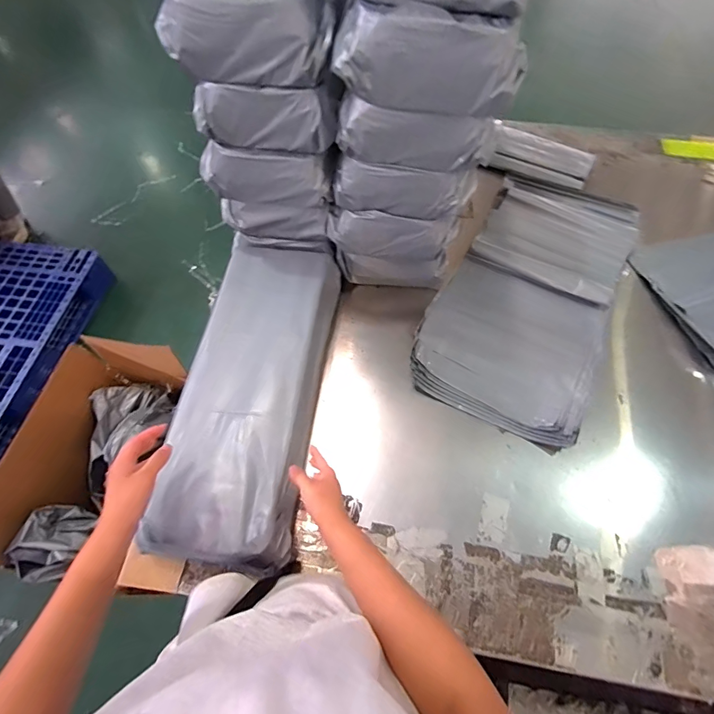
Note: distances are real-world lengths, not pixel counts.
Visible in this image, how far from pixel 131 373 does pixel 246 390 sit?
1.058 feet

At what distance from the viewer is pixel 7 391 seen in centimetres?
154.4

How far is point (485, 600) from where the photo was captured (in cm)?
67.1

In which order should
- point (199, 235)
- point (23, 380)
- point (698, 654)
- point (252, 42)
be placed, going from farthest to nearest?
point (199, 235) > point (23, 380) > point (698, 654) > point (252, 42)

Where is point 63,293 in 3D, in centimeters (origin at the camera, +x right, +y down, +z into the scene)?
(-126.7, -27.6, 177.1)

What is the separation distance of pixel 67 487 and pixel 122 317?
1278 mm

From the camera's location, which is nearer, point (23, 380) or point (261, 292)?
point (261, 292)

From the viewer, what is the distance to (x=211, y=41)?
58.1cm

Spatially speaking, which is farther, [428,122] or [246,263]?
[246,263]

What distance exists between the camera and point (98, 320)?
1.86m

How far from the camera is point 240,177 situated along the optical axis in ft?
2.52

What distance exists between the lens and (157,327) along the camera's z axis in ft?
6.45

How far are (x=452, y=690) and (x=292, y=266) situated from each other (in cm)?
73.0

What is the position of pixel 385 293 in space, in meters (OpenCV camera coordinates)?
(0.073, -0.160, 1.037)

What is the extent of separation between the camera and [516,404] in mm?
818

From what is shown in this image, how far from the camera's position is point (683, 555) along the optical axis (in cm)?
70.1

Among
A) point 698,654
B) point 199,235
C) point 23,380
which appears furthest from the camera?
point 199,235

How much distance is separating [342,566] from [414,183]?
61.5cm

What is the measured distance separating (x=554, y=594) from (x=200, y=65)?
100.0 centimetres

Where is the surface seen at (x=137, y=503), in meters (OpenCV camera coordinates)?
(-0.262, 0.175, 0.490)

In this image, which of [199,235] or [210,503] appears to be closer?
[210,503]

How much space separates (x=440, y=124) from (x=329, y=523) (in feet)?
1.93

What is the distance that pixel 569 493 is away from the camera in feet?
2.51
